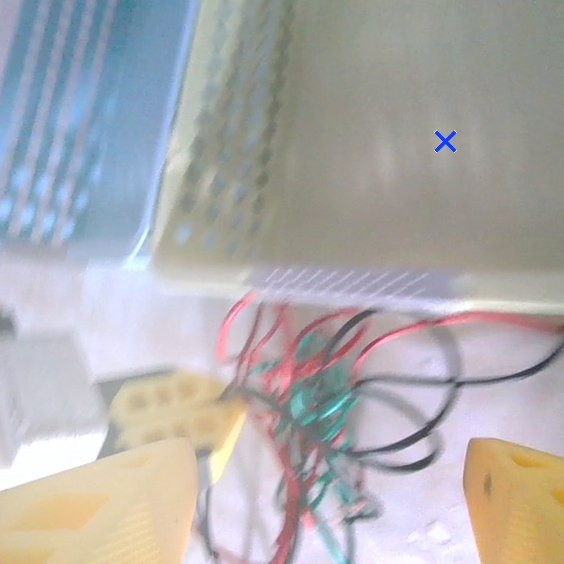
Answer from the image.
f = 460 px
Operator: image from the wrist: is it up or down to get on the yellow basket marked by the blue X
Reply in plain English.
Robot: Move up in the image.
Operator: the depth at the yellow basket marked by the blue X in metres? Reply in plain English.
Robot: The yellow basket marked by the blue X sits about 0.233 m away.
